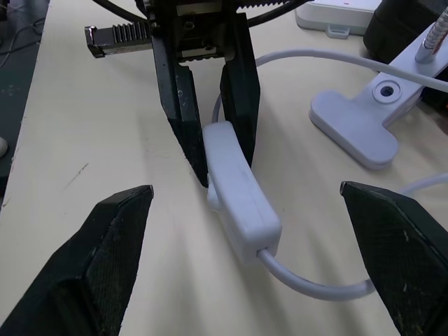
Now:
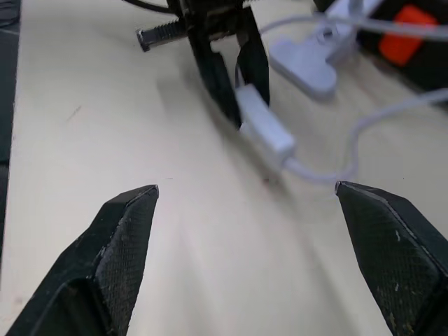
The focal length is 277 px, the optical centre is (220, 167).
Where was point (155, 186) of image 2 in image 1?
on the gripper
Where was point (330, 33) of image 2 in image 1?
[389, 92]
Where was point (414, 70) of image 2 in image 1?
out of view
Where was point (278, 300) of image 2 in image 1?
out of view
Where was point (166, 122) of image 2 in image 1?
[185, 194]
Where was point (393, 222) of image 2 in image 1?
on the gripper
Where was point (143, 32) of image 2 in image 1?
moved
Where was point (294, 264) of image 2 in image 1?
out of view
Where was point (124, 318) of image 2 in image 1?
on the gripper
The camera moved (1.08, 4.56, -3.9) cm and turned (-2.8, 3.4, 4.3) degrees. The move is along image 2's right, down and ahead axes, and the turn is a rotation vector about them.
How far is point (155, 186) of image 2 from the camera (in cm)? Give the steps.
In image 1: it moves with the camera, so can't triangulate
Depth ≈ 10.1 cm
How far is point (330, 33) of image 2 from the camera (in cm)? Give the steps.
In image 1: (389, 92)
Lens distortion: small
Without the rotation = (389, 92) rotated by (2.8, -3.4, -4.3) degrees = (363, 68)
Parallax in y = 68 - 33 = 35 px
Pixels from centre = 68 - 167 = -99 px
Depth = (focal length * move down - pixels from centre * move ahead) / parallax = (277 * 4.56 - (-99) * (-3.9)) / 35 = (1263.12 - 386.1) / 35 = 877.02 / 35 = 25.1 cm
